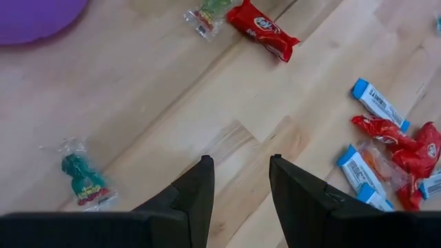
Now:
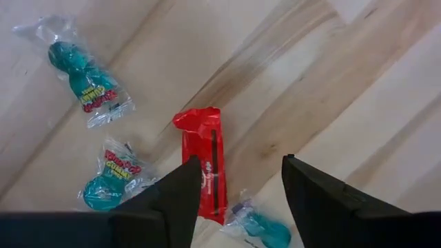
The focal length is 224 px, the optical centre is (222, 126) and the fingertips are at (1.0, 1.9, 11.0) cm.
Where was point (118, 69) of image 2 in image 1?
[112, 172]
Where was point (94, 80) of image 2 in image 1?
[92, 180]
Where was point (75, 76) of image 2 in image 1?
[78, 178]
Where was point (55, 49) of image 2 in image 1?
[68, 159]
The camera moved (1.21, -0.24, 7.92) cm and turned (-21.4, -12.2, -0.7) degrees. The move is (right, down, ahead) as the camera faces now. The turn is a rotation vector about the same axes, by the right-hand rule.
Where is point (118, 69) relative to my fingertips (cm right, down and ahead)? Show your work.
Match in image 1: (112, 172)
Lens distortion: small
With the camera's turn undone = (112, 172) rotated by (21.4, 12.2, 0.7) degrees = (167, 86)
Parallax in x = 167 - 118 = 49 px
Pixels from centre = 167 - 222 = -55 px
Depth = (focal length × move right - pixels from centre × move ahead) / parallax = (224 × 1.21 - (-55) × 7.92) / 49 = (271.04 - (-435.6)) / 49 = 706.64 / 49 = 14.4 cm
Right of the camera = (x - centre x) × depth / focal length = (118 - 222) × 14.4 / 224 = -6.7 cm
Down from the camera = (y - centre y) × depth / focal length = (69 - 126) × 14.4 / 224 = -3.7 cm
Offset = (right, down, depth) - fingertips = (-6.7, -3.7, 14.4) - (1.0, 1.9, 11.0) = (-7.7, -5.6, 3.4) cm
Between the fingers? no
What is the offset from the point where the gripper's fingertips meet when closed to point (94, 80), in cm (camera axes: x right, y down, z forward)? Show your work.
Match in image 1: (92, 180)
Lens distortion: small
With the camera's turn undone = (92, 180) rotated by (21.4, 12.2, 0.7) degrees = (151, 93)
Parallax in x = 151 - 94 = 57 px
Pixels from centre = 151 - 222 = -71 px
Depth = (focal length × move right - pixels from centre × move ahead) / parallax = (224 × 1.21 - (-71) × 7.92) / 57 = (271.04 - (-562.32)) / 57 = 833.36 / 57 = 14.6 cm
Right of the camera ≈ -8.5 cm
Down from the camera ≈ -3.0 cm
Offset = (right, down, depth) - fingertips = (-8.5, -3.0, 14.6) - (1.0, 1.9, 11.0) = (-9.5, -4.9, 3.6) cm
Between the fingers? no
